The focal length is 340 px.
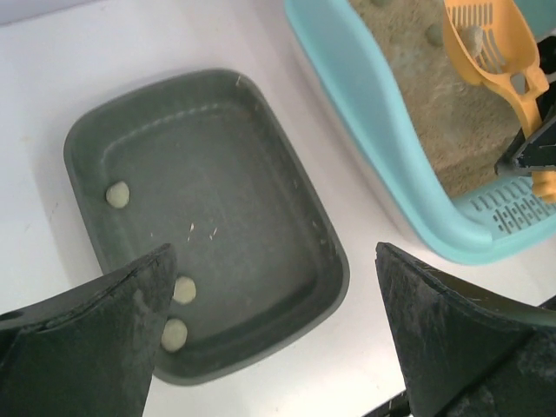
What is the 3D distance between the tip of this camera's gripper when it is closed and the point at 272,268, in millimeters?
305

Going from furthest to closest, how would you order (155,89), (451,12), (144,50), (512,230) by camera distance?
(144,50) → (155,89) → (512,230) → (451,12)

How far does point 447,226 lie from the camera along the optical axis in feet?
1.23

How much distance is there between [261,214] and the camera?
46.5 centimetres

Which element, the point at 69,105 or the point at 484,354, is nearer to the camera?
the point at 484,354

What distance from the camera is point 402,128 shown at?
367mm

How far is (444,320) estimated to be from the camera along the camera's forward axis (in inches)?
3.49

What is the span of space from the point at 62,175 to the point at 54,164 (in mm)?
20

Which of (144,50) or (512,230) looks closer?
(512,230)

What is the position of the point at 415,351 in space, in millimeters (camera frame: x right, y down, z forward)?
(43, 46, 107)

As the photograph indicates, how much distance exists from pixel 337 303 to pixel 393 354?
12.9 centimetres

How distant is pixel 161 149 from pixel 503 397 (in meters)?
0.47

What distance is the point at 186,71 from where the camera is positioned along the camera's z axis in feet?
1.67

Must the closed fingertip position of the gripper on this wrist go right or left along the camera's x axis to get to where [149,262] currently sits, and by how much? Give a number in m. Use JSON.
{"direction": "left", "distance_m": 0.044}

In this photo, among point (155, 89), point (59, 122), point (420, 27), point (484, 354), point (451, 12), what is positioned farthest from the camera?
point (420, 27)

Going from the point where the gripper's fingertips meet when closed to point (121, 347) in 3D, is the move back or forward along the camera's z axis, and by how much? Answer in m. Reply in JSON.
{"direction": "back", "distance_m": 0.053}

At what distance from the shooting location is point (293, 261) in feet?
1.49

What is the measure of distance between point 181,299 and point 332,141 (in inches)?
12.01

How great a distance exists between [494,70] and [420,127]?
0.529 feet

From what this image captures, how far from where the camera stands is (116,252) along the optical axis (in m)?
0.41

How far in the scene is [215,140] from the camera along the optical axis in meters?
0.48

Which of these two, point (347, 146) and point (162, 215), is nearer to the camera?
point (162, 215)

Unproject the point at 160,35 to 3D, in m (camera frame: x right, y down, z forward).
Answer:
(-0.187, -0.270, 0.520)

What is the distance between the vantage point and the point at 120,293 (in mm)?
96

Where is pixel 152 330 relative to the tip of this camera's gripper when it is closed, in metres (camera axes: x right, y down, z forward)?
(-0.043, 0.025, -0.030)

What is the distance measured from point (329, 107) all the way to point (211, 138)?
6.79 inches

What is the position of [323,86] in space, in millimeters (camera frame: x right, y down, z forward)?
(54, -155, 427)
